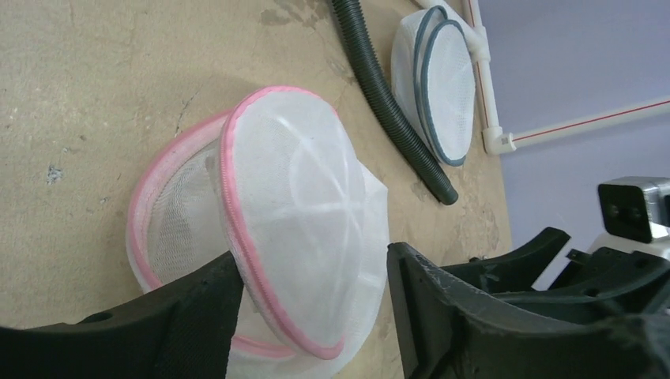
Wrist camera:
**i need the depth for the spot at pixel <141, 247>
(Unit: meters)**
0.158m

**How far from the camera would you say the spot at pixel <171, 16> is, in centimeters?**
20.8cm

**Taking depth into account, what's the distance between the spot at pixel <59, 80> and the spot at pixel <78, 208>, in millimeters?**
63mm

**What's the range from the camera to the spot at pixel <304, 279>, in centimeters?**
16.4cm

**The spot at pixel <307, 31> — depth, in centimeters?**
30.1cm

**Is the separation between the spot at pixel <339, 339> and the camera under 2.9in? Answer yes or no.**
no

